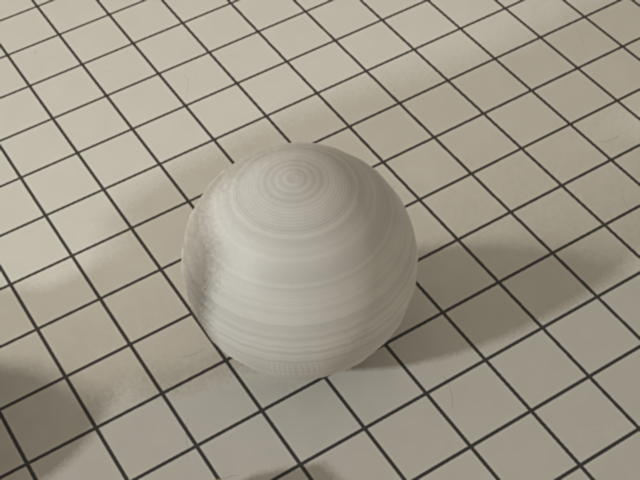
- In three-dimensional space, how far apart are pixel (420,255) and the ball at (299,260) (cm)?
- roughly 8.5 cm
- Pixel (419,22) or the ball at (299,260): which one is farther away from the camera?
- pixel (419,22)
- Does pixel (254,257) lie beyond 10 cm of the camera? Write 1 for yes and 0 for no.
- 1
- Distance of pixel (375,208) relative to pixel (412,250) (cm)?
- roughly 1.9 cm
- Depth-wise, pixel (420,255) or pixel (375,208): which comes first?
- pixel (375,208)
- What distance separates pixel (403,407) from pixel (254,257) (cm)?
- roughly 7.0 cm
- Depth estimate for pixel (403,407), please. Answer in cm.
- roughly 34.8 cm
